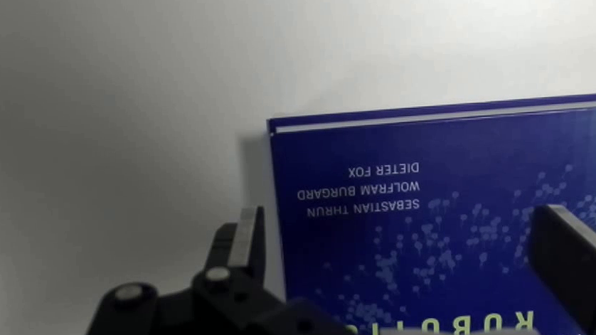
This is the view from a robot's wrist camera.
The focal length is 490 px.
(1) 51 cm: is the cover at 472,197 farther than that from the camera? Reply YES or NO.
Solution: NO
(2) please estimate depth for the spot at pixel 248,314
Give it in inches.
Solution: approx. 4.0 in
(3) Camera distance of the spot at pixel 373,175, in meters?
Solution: approx. 0.246 m
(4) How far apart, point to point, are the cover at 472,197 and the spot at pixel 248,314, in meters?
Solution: approx. 0.180 m
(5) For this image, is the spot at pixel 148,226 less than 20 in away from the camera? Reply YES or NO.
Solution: YES
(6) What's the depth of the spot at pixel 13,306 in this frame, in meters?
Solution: approx. 0.300 m
